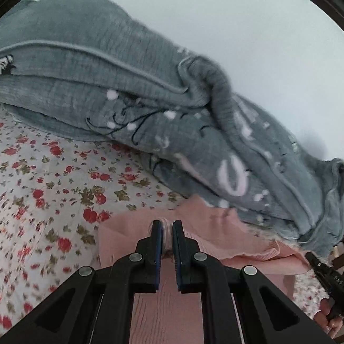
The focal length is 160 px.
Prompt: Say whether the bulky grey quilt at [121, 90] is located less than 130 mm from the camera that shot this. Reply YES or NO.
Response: NO

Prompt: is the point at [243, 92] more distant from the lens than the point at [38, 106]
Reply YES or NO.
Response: YES

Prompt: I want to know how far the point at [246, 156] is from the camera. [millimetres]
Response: 310

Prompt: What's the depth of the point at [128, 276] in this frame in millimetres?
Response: 58

